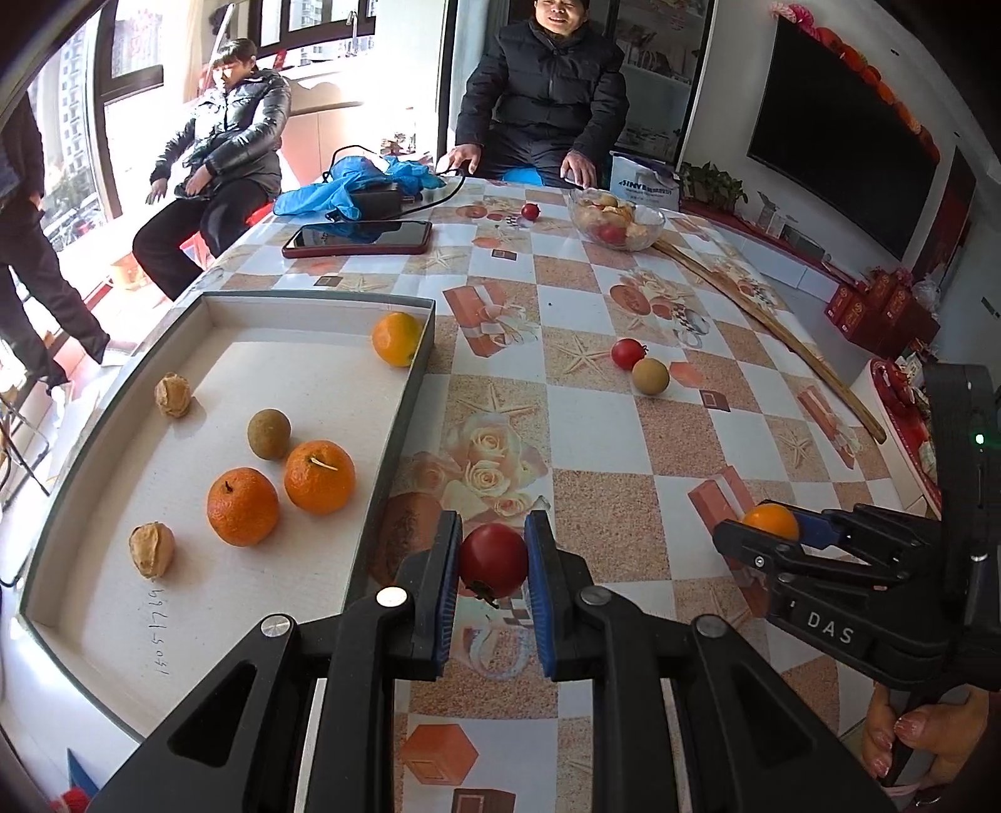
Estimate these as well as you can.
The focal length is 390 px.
(1) From the camera's view, which of right or left makes the statement 'the orange at (771, 520) lies to the ___ of the small red fruit at (492, 558)' true?
Solution: right
(2) If a cloth were dragged sideways across the view toward the right, which would be the final one it met, the orange at (771, 520) or the small red fruit at (492, 558)?
Solution: the orange
(3) A list sorted from nearest to farthest from the camera puts the small red fruit at (492, 558) before the orange at (771, 520). Is that order wrong or correct?
Solution: correct
